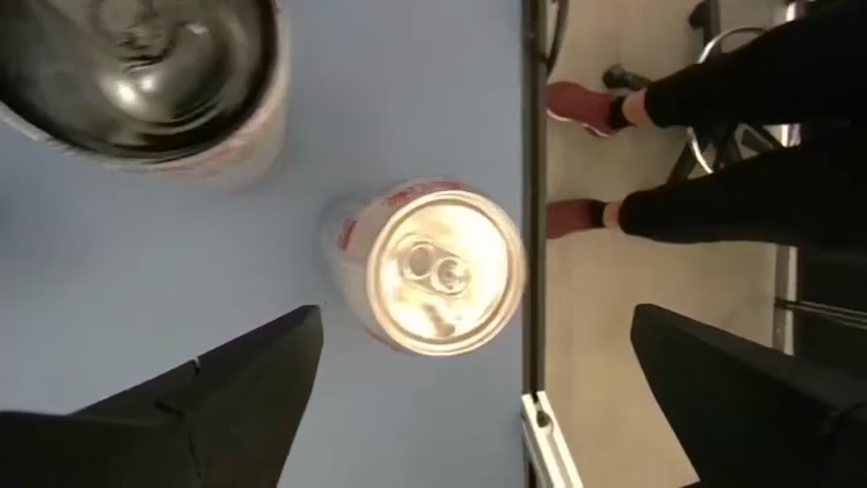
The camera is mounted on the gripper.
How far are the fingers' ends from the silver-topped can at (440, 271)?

That's about 4 centimeters.

